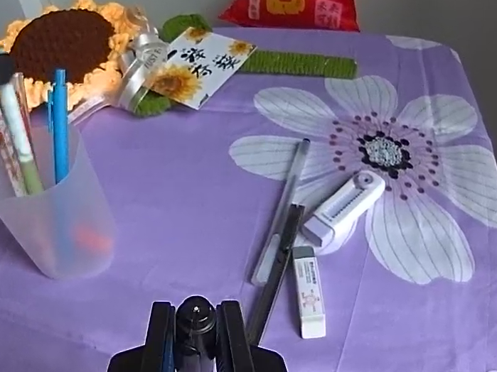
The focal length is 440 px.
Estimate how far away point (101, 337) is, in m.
0.28
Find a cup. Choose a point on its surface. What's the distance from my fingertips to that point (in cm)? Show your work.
Where the fingertips would meet: at (196, 322), depth ≈ 12.9 cm
Cup: at (64, 226), depth ≈ 27.5 cm
Forward = object depth - fingertip depth = 27.5 - 12.9 = 14.6 cm
Right of the fingertips ≈ -8.4 cm
Down from the fingertips ≈ -2.0 cm
Straight-line distance = √(forward² + right² + down²) = √(14.6² + (-8.4)² + (-2.0)²) = 17.0 cm
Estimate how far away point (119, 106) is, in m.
0.43
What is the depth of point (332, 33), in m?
0.49
